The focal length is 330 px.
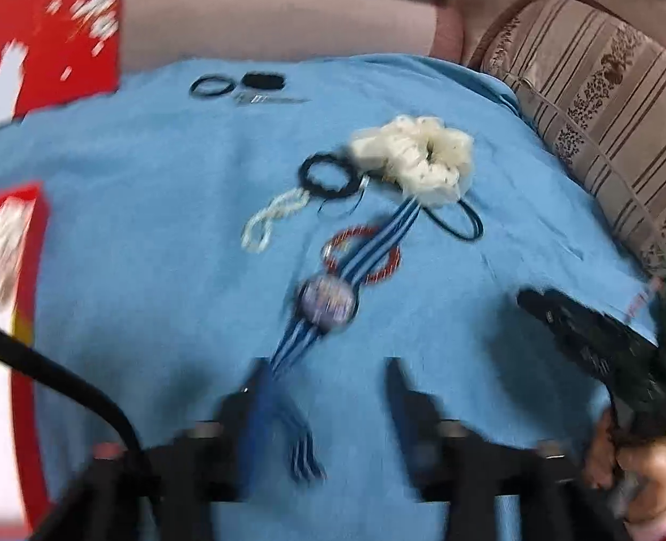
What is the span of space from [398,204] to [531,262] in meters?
0.150

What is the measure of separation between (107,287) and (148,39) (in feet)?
1.355

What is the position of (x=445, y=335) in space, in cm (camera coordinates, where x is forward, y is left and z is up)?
(22.7, -8.3, -4.7)

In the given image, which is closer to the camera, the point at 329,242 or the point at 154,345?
the point at 154,345

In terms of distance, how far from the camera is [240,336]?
0.195 metres

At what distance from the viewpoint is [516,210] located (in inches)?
12.97

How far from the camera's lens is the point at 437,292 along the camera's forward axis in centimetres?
24.8

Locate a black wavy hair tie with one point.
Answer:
(326, 175)

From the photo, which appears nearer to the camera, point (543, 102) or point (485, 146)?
point (485, 146)

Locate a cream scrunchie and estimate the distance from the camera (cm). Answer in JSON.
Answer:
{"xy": [418, 159], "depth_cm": 28.1}

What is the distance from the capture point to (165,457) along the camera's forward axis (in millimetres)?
61

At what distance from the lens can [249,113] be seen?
1.040ft

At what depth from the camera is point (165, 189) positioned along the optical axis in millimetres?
239

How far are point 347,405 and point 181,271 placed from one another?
0.140 m

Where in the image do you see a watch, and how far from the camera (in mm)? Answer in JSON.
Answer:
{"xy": [328, 300], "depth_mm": 212}

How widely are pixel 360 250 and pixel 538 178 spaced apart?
311 millimetres

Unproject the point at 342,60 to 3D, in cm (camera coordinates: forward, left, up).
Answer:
(47.2, -1.7, 35.4)

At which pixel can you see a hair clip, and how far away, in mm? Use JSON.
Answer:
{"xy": [267, 98], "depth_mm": 341}

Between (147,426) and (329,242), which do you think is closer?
(147,426)

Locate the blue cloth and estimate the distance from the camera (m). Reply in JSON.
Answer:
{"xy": [145, 271], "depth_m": 0.200}

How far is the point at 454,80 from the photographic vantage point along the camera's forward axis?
50.8 centimetres

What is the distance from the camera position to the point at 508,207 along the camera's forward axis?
0.326 metres

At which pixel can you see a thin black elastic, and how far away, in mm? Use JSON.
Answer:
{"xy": [461, 223], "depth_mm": 296}
